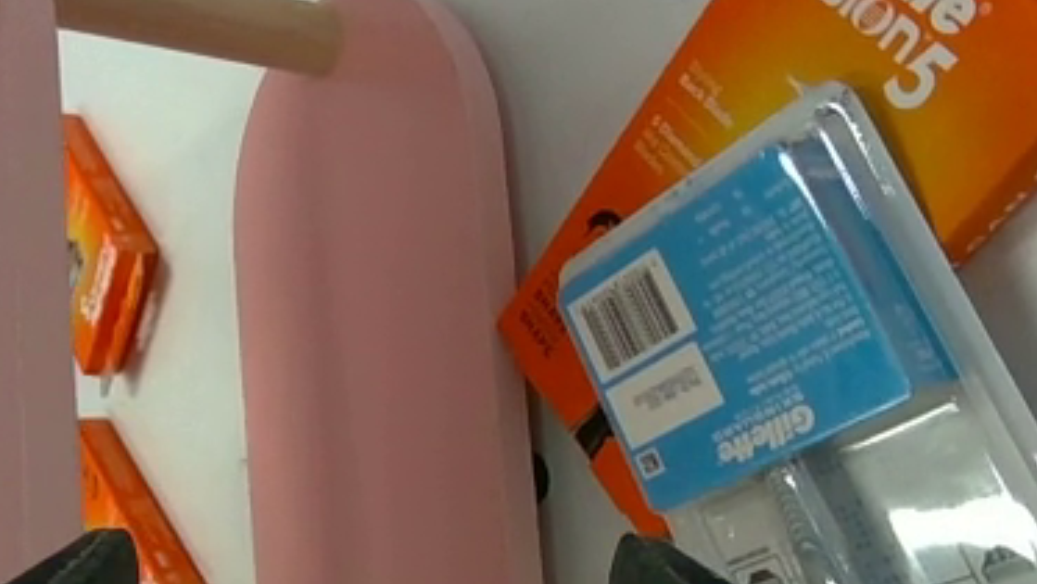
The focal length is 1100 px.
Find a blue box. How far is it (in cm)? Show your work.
Pixel: (749, 321)
Opposite edges: (597, 387), (887, 246)
Apparent size = √((887 − 597)² + (387 − 246)²) = 322 px
Physical size ≈ 8.3 cm
Depth = focal length × physical size / apparent size = 1100 × 8.3 / 322 = 28.4 cm
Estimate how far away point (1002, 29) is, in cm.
24.5
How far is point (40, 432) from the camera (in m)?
0.284
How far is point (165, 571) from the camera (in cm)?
62.7
